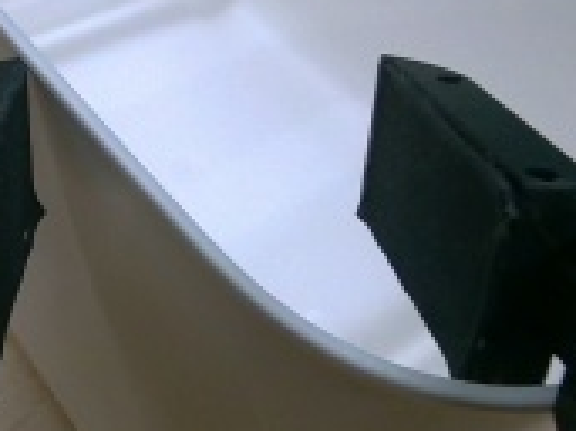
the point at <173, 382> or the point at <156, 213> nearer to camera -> The point at <156, 213>
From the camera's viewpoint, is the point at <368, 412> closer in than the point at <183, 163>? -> Yes
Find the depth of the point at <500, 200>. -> Approx. 8.4 cm
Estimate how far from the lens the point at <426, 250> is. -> Approx. 10.1 cm
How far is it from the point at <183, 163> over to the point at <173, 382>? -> Approx. 16.9 cm
